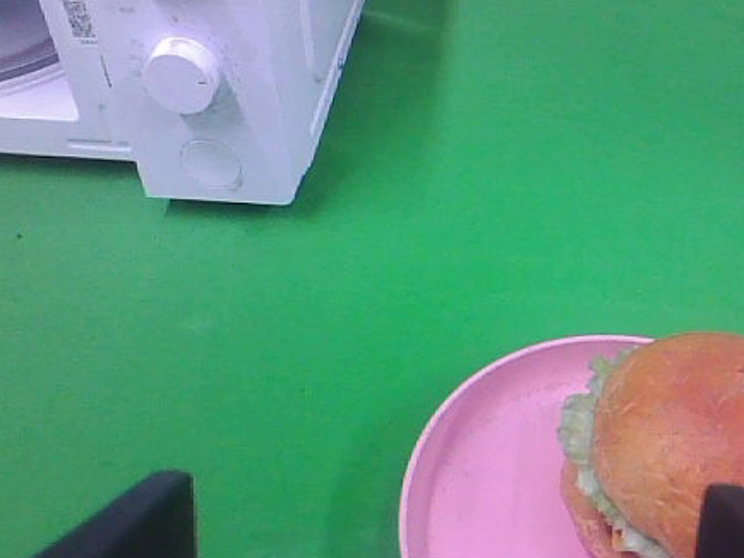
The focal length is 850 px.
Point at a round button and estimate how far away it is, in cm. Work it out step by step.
Pixel: (182, 78)
Endpoints: (162, 105), (202, 45)
Size in pixels = sqrt((202 - 162)^2 + (105 - 45)^2) = 72 px
Real size: about 3.8 cm
Depth = focal length * real size / size in pixels = 850 * 3.8 / 72 = 44.9 cm
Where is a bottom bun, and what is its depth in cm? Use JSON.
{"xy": [594, 529], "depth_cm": 34.7}
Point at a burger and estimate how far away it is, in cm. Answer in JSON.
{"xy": [688, 412], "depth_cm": 30.7}
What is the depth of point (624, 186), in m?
0.552
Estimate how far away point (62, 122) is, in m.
0.500
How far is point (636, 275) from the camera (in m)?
0.495
